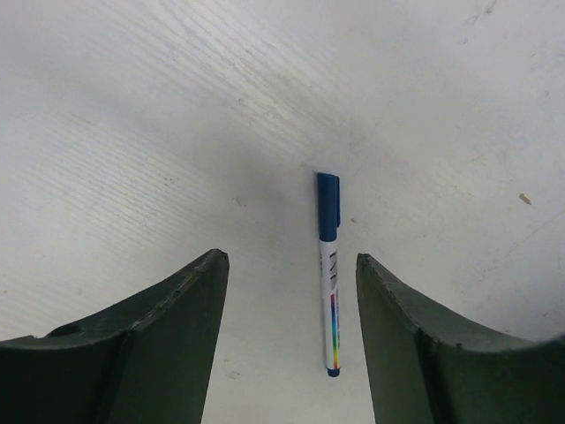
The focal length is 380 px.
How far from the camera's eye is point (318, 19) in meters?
0.207

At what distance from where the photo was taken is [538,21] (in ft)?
0.734

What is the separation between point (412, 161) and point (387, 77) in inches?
2.09

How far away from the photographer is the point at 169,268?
233 millimetres

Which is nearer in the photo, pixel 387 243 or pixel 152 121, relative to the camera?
pixel 152 121

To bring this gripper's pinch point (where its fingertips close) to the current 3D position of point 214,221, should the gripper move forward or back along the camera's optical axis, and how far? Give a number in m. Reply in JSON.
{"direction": "forward", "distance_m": 0.079}

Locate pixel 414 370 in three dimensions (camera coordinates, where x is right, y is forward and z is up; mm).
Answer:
(24, 69, -29)

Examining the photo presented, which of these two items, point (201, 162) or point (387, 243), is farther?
point (387, 243)

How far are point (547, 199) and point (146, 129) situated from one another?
26.6cm

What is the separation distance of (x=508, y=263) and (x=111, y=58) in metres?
0.283

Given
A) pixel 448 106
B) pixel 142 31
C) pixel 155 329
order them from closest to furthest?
pixel 155 329, pixel 142 31, pixel 448 106

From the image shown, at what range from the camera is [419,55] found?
8.63 inches

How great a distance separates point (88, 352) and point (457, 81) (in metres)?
0.238

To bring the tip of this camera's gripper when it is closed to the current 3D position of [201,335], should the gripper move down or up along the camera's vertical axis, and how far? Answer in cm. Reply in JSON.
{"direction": "down", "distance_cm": 1.9}

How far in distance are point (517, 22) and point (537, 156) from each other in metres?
0.086

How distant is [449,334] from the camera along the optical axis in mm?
72

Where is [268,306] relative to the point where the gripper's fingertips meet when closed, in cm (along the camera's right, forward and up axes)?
(-1.1, 9.9, -4.2)

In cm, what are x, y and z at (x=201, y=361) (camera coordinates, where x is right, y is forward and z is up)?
(-2.5, 11.8, -4.6)

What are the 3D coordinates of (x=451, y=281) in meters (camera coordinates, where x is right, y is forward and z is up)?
(0.120, 0.263, -0.049)

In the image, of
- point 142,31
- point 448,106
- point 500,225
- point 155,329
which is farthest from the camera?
point 500,225

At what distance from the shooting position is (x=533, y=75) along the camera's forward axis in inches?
9.13

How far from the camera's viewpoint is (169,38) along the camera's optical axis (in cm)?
20.0

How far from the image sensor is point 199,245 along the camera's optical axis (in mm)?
231

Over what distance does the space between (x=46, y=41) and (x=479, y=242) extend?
282mm

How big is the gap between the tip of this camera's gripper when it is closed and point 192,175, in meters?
0.097

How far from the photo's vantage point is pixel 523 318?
281mm

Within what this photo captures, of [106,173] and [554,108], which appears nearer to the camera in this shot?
[106,173]
